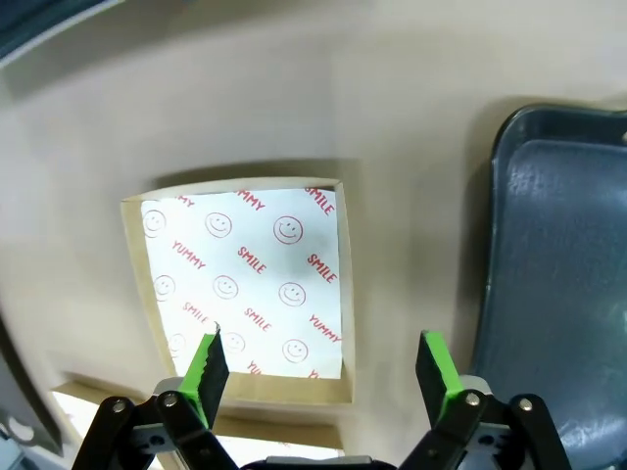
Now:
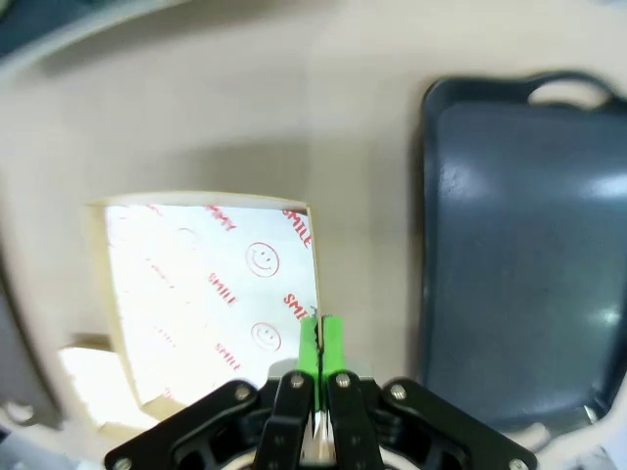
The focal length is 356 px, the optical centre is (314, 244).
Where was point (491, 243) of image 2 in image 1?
[550, 319]
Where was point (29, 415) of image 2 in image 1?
[31, 435]
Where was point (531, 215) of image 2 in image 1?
[601, 285]
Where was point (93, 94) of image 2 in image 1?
[56, 115]
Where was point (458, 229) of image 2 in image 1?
[515, 304]
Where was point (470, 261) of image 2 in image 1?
[523, 340]
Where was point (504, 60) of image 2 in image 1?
[592, 82]
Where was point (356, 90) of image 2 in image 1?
[395, 116]
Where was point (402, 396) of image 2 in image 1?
on the gripper
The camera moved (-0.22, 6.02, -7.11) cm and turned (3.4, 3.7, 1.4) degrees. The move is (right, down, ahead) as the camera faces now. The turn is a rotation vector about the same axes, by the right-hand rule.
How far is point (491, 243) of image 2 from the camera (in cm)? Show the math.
Same point in image 1: (550, 319)
Lens distortion: too large to triangulate
Depth by eye: about 28.1 cm
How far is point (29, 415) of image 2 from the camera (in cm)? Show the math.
Same point in image 1: (31, 435)
Lens distortion: too large to triangulate
Depth by eye: about 40.1 cm
